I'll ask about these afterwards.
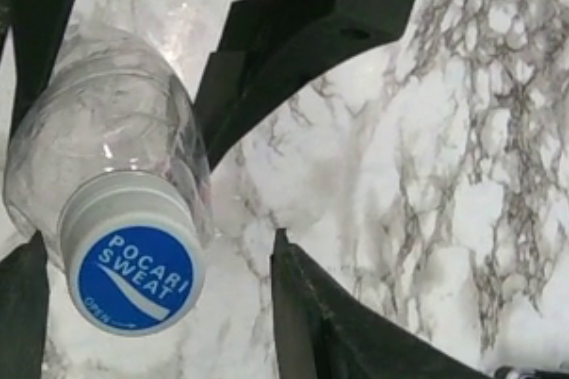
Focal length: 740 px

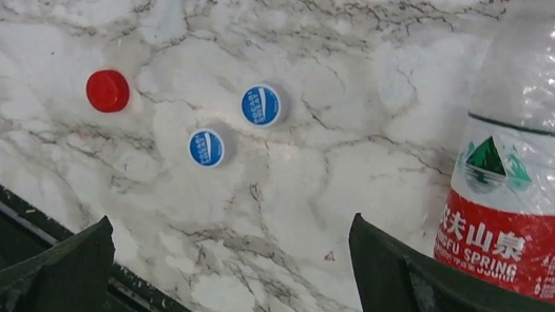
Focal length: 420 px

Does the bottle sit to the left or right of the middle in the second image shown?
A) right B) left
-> A) right
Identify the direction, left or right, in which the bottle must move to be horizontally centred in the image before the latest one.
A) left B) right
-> B) right
